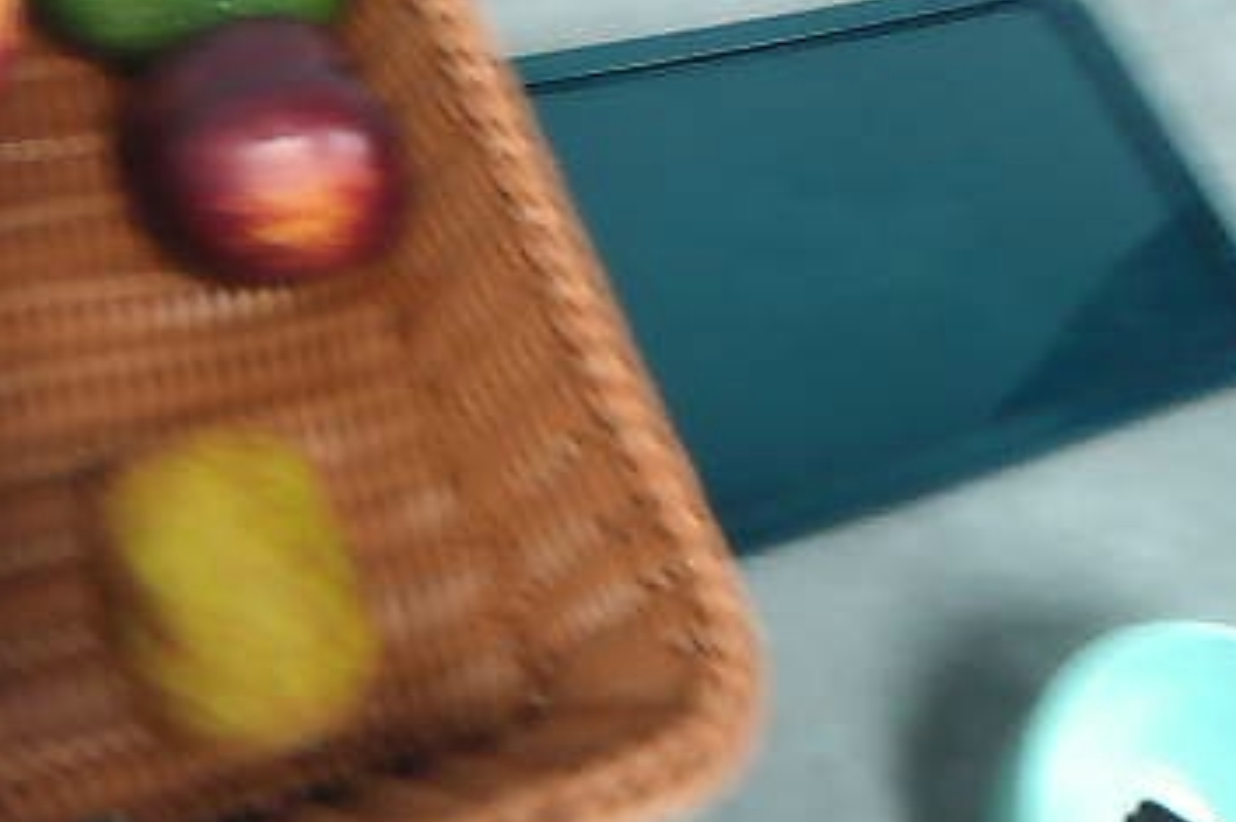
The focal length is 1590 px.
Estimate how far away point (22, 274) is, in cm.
38.6
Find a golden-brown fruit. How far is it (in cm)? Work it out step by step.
Location: (232, 589)
Edge pixels: (180, 441), (289, 748)
Size in pixels = sqrt((289 - 180)^2 + (748 - 441)^2) = 326 px
Real size ≈ 6.8 cm
Depth = focal length * real size / size in pixels = 1590 * 6.8 / 326 = 33.2 cm
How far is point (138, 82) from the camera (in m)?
0.387
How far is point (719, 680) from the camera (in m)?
0.336
